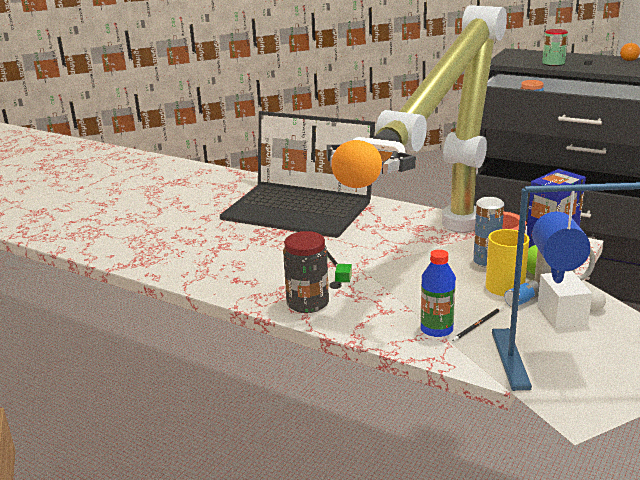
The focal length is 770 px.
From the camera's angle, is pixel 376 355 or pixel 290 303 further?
pixel 290 303

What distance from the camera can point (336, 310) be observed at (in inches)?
55.66

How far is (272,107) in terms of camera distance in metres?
3.850

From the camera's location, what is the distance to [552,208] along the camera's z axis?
4.839ft

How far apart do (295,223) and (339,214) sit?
107mm

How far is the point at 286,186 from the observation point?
191.7 cm

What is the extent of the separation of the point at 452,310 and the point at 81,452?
51.62 inches

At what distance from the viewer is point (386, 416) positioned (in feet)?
7.336

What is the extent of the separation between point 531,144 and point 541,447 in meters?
1.066

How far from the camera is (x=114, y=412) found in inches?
90.57

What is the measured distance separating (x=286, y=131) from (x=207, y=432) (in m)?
0.910

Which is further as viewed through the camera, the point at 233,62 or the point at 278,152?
the point at 233,62

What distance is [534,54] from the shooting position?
2.735 m

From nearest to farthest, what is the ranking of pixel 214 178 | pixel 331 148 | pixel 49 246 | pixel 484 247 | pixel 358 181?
pixel 358 181, pixel 331 148, pixel 484 247, pixel 49 246, pixel 214 178

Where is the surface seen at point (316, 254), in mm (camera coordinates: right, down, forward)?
(-6, 26, 1361)

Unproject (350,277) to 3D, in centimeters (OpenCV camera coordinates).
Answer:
(6.0, 7.4, 151.1)

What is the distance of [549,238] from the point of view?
3.781ft
